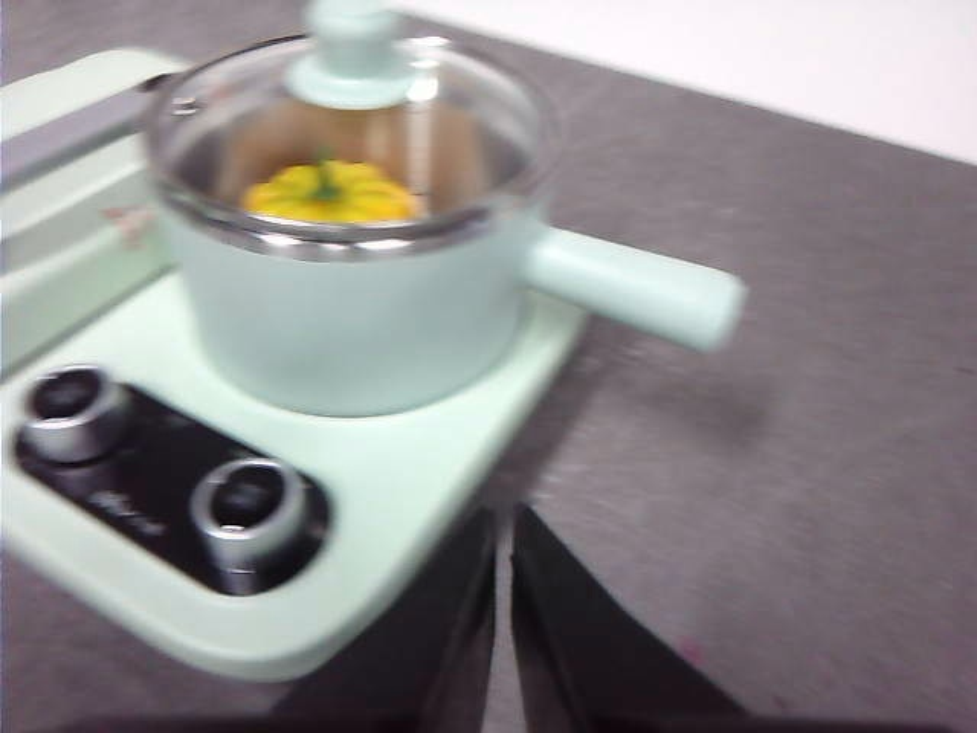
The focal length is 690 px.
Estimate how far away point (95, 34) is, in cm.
67.3
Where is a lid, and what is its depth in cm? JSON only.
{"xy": [232, 122], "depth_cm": 28.8}
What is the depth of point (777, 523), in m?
0.326
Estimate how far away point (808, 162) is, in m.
0.578
